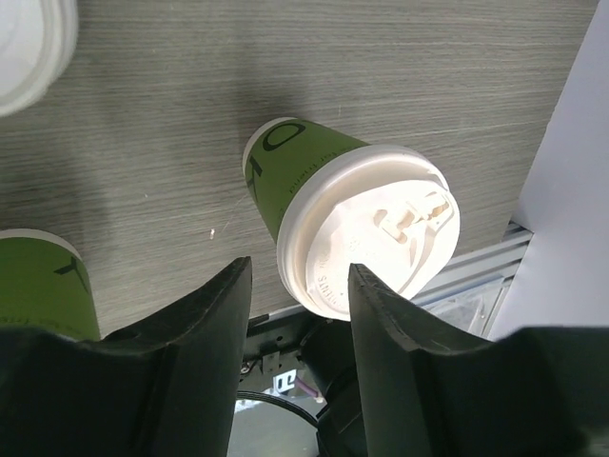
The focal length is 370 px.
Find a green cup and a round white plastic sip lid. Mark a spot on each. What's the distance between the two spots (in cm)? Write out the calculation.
Green cup: pixel (45, 288), depth: about 17.1 cm
Round white plastic sip lid: pixel (379, 208), depth: about 16.0 cm
Gap across the image: about 15.6 cm
Depth gap = 17.1 - 16.0 = 1.1 cm
Distance = sqrt(gap across the image^2 + depth gap^2) = sqrt(15.6^2 + 1.1^2) = 15.6 cm
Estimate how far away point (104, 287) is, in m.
0.25
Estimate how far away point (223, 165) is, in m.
0.24
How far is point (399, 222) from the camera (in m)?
0.17
